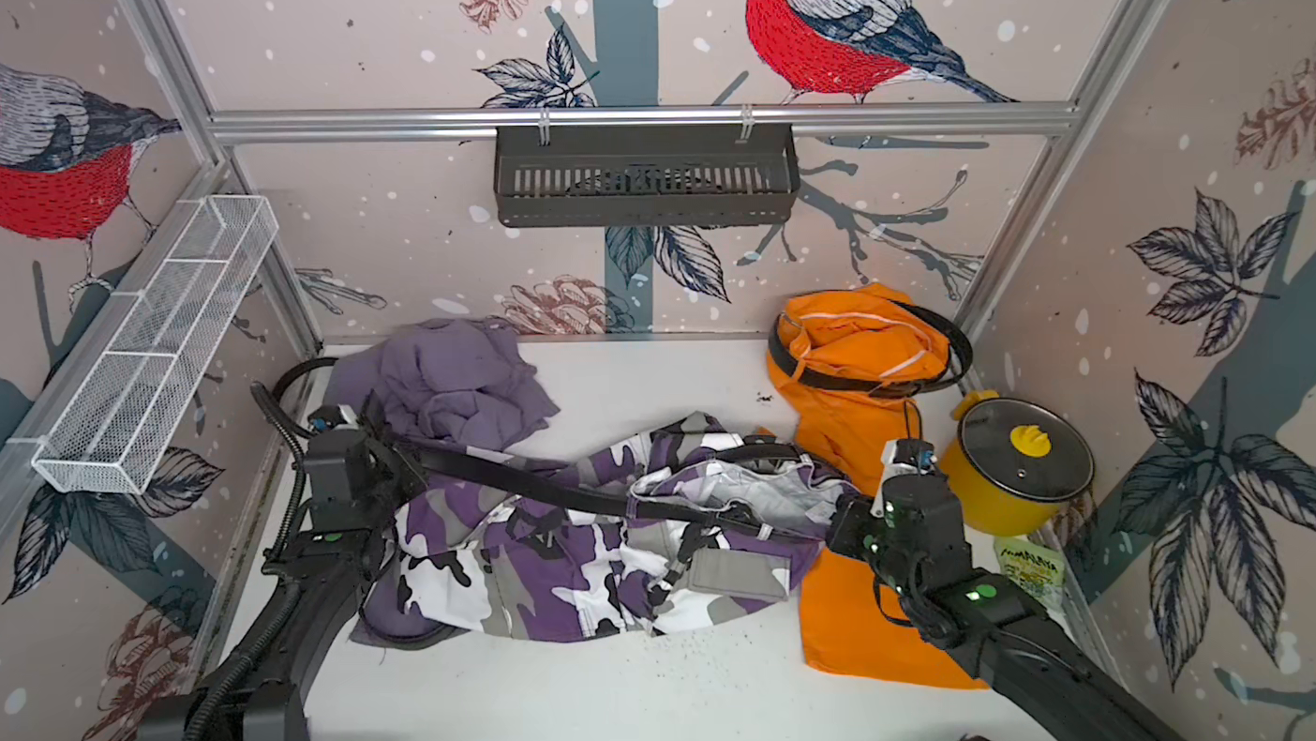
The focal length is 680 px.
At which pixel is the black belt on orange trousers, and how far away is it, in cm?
(929, 383), 110.1 cm
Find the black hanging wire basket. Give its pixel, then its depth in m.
(545, 176), 0.958 m
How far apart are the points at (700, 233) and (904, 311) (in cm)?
37.6
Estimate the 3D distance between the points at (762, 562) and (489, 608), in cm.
35.5
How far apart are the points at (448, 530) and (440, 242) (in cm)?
49.6
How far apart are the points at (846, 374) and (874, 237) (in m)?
0.251
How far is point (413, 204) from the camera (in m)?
1.080
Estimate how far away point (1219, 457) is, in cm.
71.8
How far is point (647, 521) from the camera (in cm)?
85.5
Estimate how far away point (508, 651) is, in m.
0.878
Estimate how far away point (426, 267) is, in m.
1.169
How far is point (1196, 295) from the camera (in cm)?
73.8
